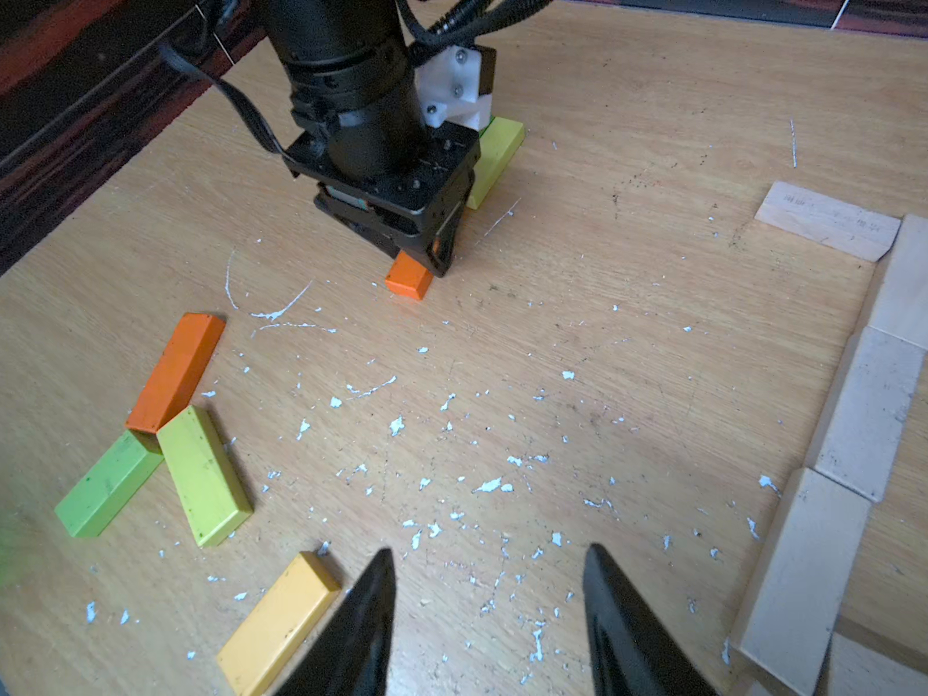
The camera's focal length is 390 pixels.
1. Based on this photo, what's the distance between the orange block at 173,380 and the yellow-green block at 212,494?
~9.5 centimeters
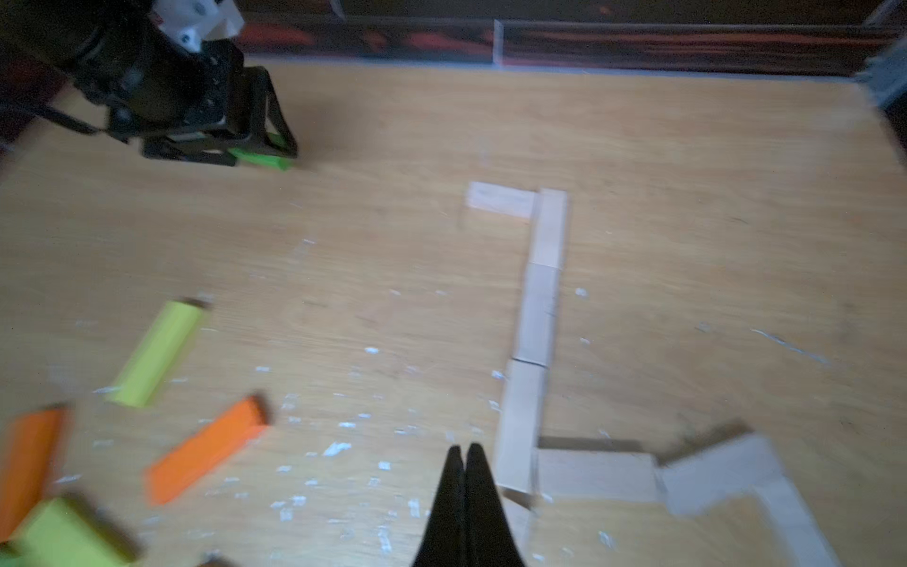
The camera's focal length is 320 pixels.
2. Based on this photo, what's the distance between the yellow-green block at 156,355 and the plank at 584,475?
~39.2 centimeters
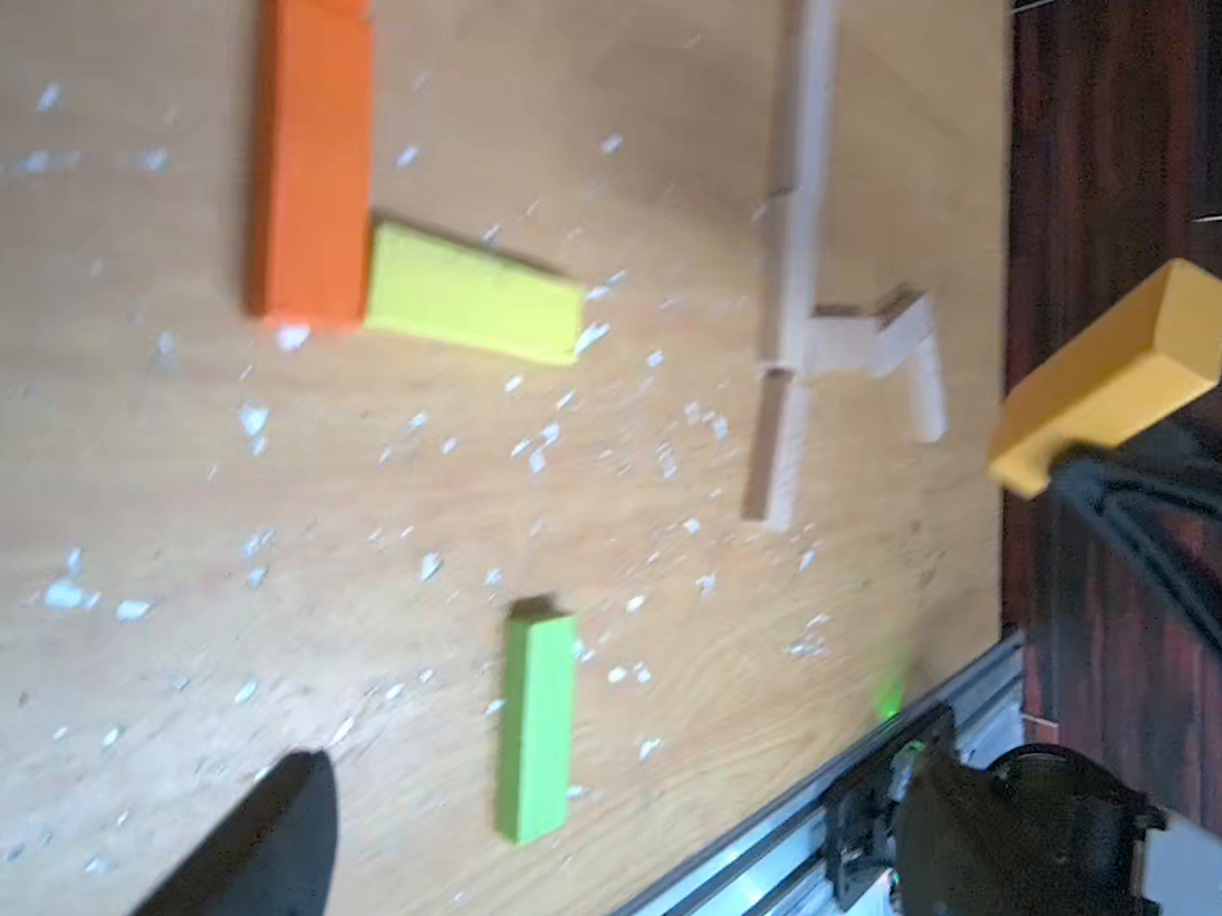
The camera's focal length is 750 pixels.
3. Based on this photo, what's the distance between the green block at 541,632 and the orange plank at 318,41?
~20.3 centimeters
